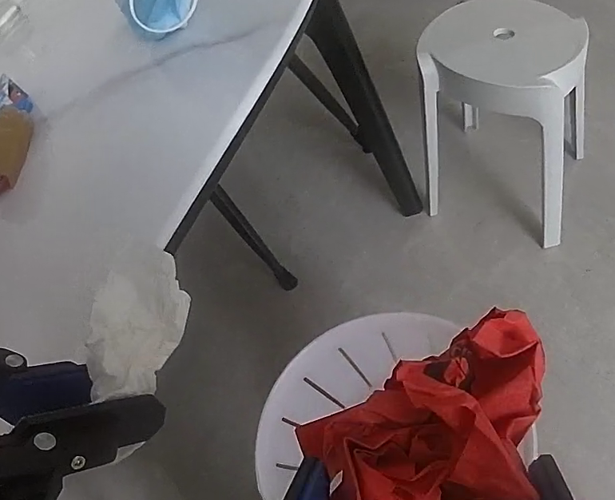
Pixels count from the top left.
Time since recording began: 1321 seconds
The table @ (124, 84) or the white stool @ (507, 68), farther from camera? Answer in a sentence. Comparing the white stool @ (507, 68) and the table @ (124, 84), the more distant object is the white stool.
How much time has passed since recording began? 1321 seconds have passed since recording began.
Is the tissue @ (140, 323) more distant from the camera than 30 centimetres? No
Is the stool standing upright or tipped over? Standing upright
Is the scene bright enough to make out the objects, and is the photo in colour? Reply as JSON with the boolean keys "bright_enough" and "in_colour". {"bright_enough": true, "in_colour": true}
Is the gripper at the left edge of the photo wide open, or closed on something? Closed on something
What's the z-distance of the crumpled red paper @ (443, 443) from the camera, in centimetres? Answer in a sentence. Relative to the camera, the crumpled red paper @ (443, 443) sits at a depth of 10.6 centimetres.
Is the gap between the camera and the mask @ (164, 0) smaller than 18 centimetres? No
